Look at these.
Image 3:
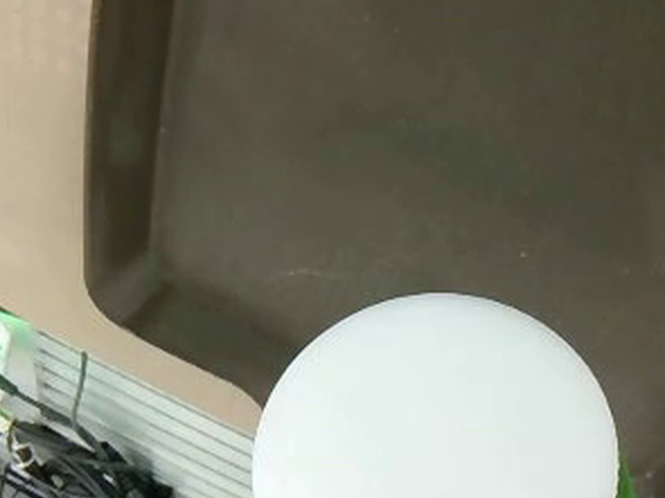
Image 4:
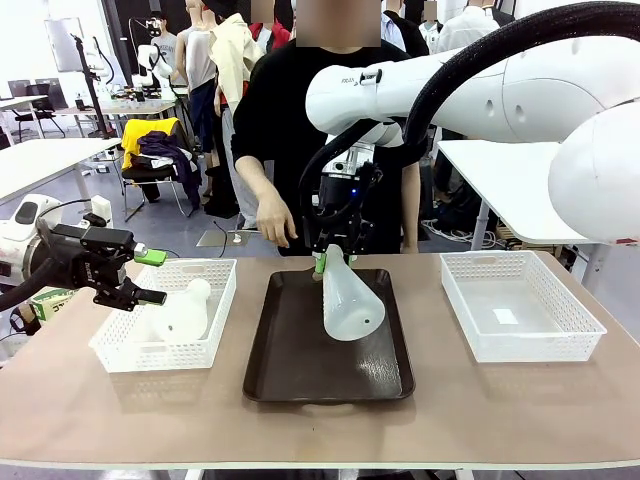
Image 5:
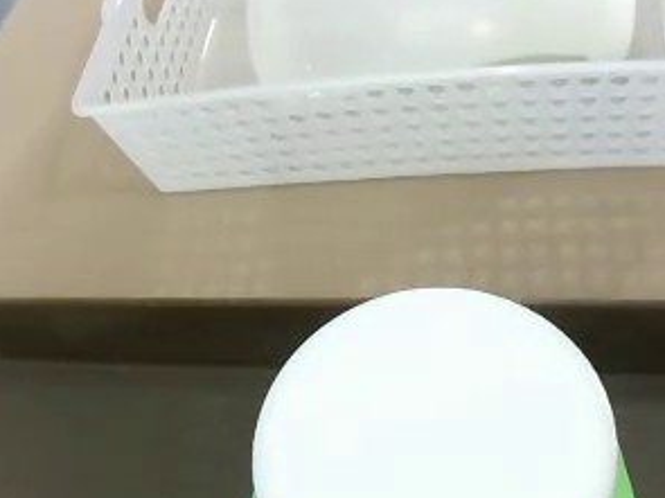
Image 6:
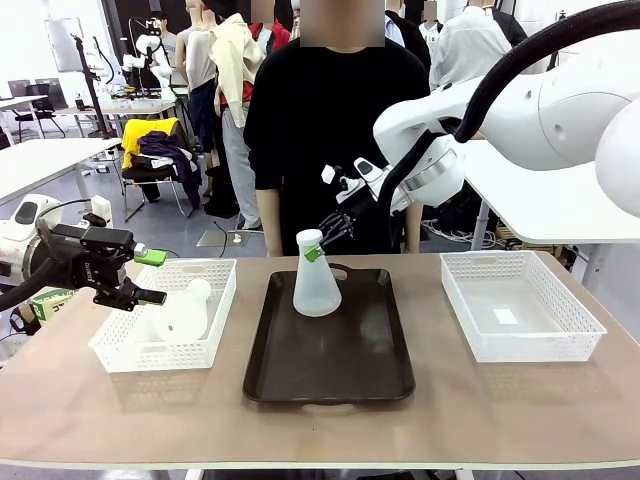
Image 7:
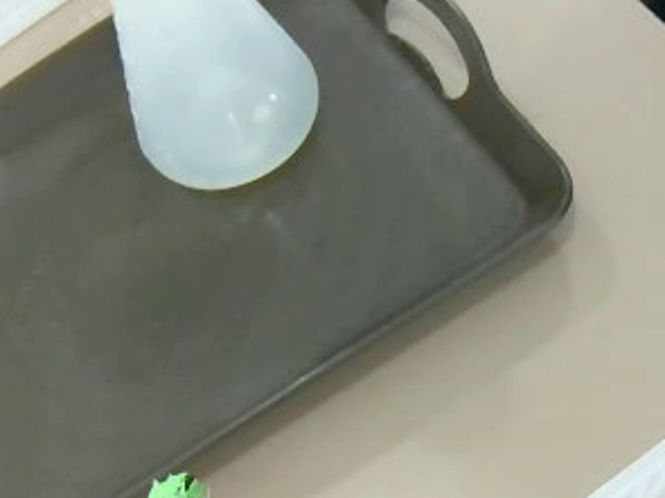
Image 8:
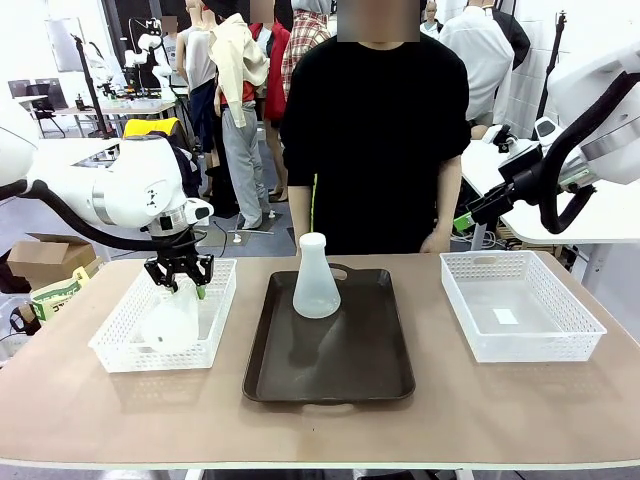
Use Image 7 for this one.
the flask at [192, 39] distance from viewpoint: 37 centimeters
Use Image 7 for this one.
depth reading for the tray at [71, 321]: 43 centimeters
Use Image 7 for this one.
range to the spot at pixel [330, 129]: 45 centimeters
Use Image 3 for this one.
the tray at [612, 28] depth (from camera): 22 centimeters
